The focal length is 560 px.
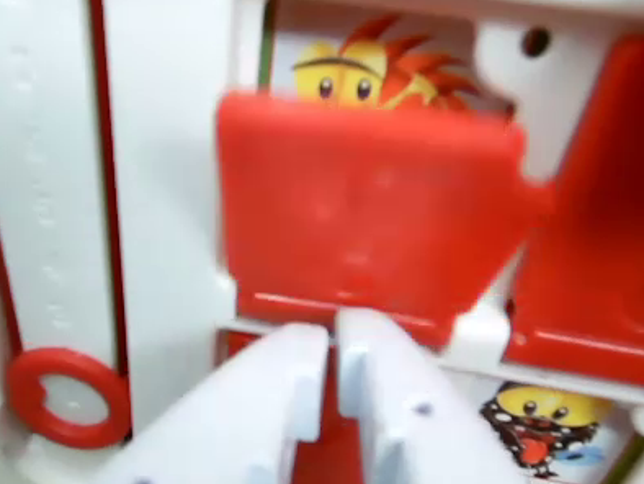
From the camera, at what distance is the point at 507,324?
6.8cm

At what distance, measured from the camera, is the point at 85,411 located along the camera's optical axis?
8.4 cm

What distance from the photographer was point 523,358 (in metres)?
0.07

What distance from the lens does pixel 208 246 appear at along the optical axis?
6.5 cm

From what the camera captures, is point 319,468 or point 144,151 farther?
point 319,468

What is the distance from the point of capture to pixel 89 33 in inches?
2.20

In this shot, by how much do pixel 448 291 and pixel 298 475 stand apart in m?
0.04

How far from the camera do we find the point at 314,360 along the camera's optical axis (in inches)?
2.38

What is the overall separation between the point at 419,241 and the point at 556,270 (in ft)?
0.05

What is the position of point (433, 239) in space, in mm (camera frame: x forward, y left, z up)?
(62, -12, 0)

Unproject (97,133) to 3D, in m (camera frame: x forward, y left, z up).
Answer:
(0.061, 0.025, 0.012)

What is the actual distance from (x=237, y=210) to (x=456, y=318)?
29mm

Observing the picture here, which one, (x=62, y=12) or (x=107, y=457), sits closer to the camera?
(x=62, y=12)

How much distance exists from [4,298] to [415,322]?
5.7cm

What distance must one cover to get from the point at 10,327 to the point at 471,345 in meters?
0.06

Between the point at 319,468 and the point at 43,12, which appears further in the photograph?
the point at 319,468

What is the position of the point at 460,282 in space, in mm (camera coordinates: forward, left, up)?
(65, -15, -5)

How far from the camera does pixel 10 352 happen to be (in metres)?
0.08

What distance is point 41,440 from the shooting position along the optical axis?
9.0cm

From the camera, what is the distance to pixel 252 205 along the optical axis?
0.06 m

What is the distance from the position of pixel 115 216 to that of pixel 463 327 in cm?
4.4
